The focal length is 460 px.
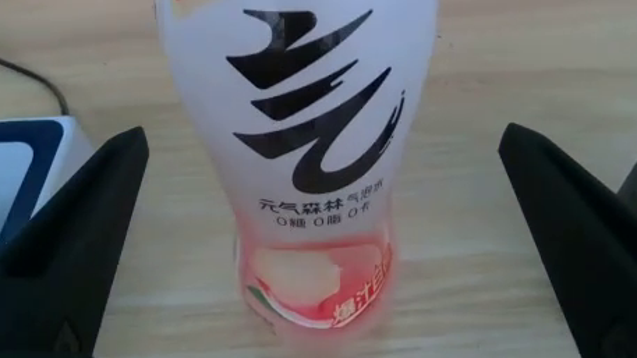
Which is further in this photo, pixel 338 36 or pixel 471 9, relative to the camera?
pixel 471 9

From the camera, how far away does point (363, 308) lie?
0.560 ft

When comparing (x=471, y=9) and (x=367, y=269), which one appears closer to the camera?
(x=367, y=269)

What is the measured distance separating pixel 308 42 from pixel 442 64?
0.985 feet

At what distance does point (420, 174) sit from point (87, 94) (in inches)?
10.22

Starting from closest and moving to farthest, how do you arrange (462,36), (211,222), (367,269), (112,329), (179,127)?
(367,269) → (112,329) → (211,222) → (179,127) → (462,36)

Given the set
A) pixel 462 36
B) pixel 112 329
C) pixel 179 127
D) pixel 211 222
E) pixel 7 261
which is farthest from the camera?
pixel 462 36

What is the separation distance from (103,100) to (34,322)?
0.311 metres

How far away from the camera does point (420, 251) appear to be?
244mm

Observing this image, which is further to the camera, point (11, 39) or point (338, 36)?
point (11, 39)

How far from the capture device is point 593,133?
30.2 cm

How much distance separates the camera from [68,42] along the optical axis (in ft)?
1.317

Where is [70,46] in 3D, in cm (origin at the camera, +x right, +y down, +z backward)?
(-22.5, -12.0, -39.7)

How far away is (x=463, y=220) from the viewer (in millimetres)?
258

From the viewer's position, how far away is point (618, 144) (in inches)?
11.60

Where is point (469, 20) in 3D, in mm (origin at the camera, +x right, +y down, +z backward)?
(130, -138, -399)

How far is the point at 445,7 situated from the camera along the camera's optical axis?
415mm

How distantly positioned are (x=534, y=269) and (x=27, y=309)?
229 mm

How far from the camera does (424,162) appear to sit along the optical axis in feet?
0.944

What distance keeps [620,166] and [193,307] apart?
25.7 cm

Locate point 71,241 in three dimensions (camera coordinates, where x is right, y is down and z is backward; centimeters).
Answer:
(-4.4, 1.1, -8.0)

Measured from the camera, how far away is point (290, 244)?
13.6cm

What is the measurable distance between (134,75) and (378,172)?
304mm
